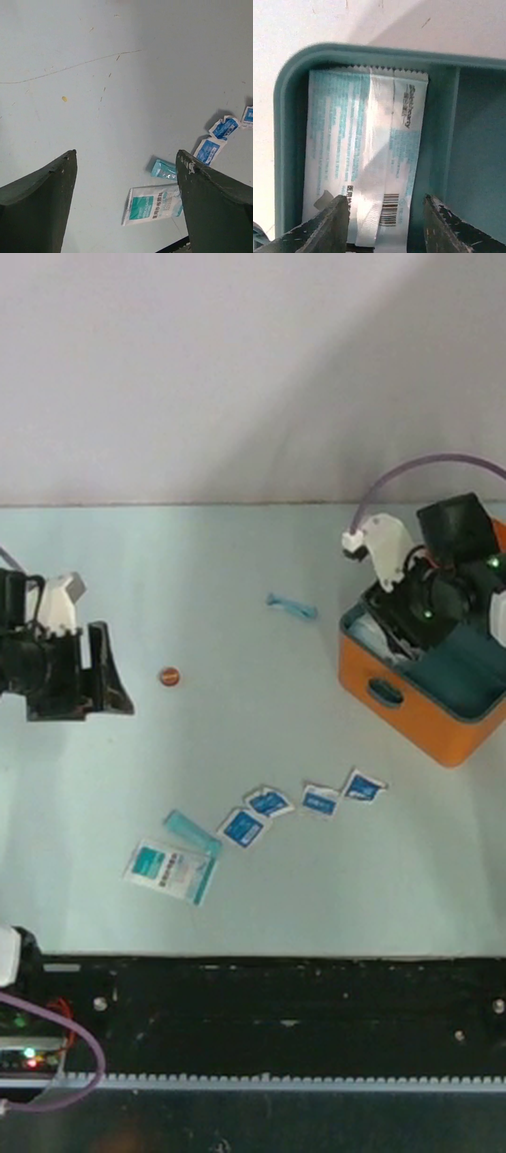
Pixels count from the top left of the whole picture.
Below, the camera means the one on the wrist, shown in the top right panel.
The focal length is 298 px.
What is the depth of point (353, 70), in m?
0.137
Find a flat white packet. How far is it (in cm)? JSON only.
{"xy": [364, 137], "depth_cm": 14.2}
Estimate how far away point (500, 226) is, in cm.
17.3
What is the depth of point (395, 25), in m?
0.243
